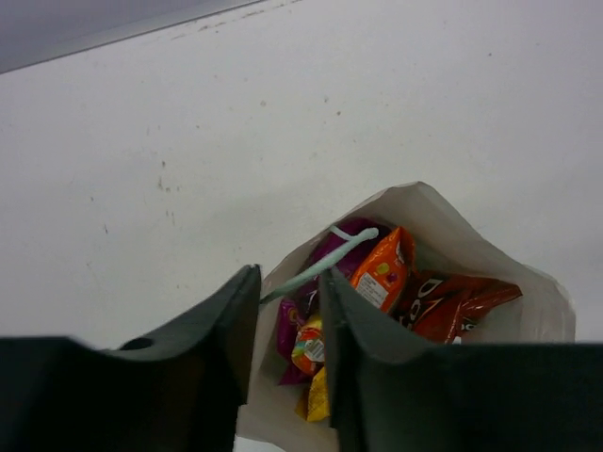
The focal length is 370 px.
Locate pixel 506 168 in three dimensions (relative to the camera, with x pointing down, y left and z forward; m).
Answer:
(-0.087, -0.283, 0.518)

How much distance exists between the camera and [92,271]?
48.7cm

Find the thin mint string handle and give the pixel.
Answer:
[323, 262]

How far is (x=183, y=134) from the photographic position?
51.8cm

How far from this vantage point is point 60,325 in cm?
47.6

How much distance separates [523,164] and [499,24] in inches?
8.91

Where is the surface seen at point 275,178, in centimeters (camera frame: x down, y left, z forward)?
(-7.0, 4.4, 51.1)

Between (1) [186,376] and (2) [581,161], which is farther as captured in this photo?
(2) [581,161]

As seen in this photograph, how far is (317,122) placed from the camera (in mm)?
524

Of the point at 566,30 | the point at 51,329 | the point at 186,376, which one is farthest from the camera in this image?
the point at 566,30

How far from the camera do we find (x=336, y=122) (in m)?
0.53

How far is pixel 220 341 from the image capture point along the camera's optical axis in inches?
3.21

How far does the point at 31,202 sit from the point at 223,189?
0.27 m

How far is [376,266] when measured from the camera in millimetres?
313

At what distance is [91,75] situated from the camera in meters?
0.53

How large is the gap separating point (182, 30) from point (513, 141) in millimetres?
514

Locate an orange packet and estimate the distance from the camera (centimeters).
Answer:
(382, 273), 31.8 centimeters

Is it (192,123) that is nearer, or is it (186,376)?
(186,376)

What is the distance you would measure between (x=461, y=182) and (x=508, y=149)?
0.09 meters
